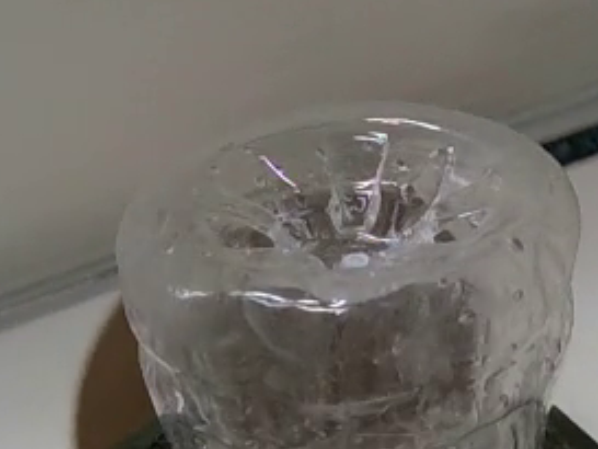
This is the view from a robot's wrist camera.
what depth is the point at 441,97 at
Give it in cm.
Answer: 71.3 centimetres.
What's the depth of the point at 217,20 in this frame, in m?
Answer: 0.623 metres.
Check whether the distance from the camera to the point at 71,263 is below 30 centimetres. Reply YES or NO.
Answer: NO.
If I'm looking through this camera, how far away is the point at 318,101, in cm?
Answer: 69.7 centimetres.
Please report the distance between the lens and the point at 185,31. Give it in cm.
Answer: 62.5 centimetres.
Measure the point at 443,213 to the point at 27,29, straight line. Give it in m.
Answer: 0.512 metres.
